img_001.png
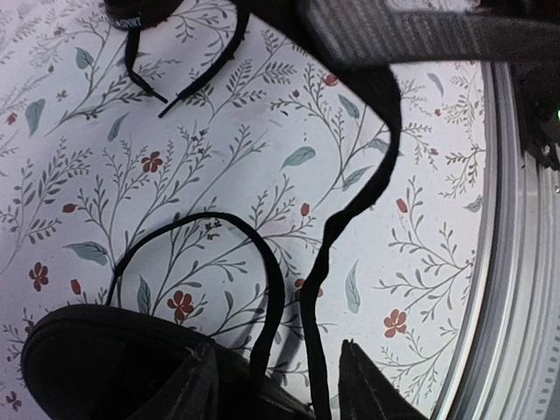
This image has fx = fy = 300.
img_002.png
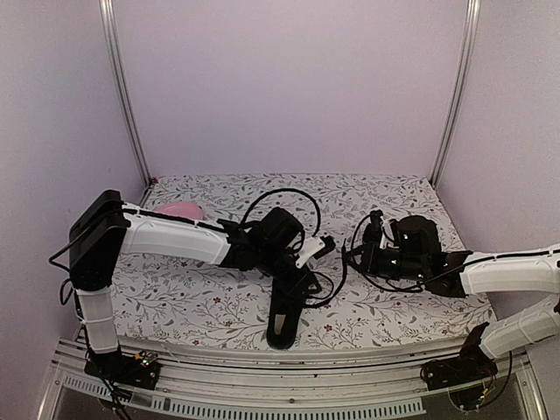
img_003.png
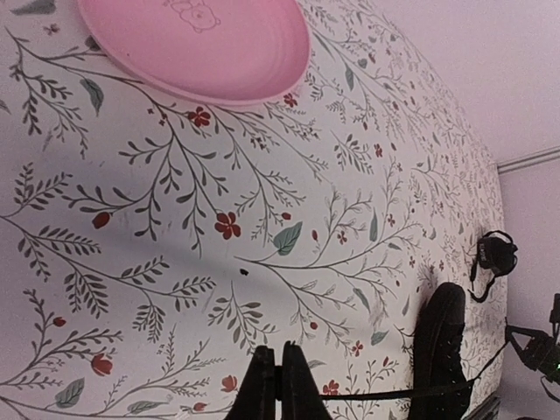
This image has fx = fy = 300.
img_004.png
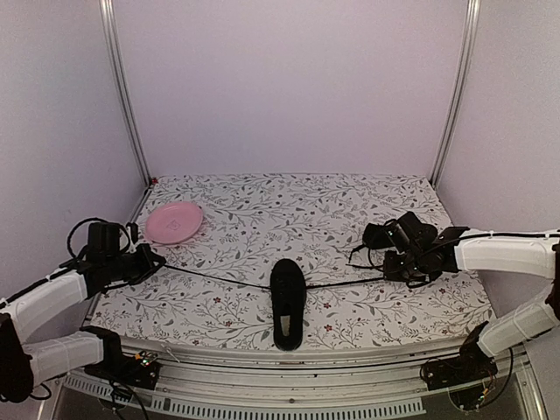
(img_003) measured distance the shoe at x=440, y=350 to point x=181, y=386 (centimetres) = 28
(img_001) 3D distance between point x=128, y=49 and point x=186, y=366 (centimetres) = 22
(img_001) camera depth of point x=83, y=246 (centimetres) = 15
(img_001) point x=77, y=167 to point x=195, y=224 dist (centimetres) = 9
